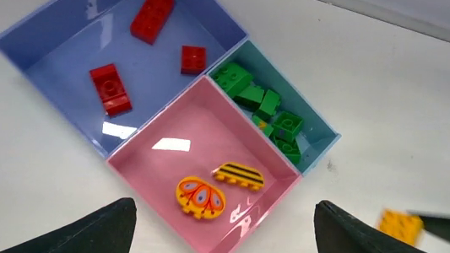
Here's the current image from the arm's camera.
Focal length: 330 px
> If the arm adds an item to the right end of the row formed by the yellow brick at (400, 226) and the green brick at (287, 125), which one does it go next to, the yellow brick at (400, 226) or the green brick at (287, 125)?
the yellow brick
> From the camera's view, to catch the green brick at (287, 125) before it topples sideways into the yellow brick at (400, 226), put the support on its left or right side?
right
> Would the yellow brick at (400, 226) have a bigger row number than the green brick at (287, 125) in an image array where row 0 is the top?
yes
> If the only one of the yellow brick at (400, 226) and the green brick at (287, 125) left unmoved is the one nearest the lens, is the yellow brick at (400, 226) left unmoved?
yes
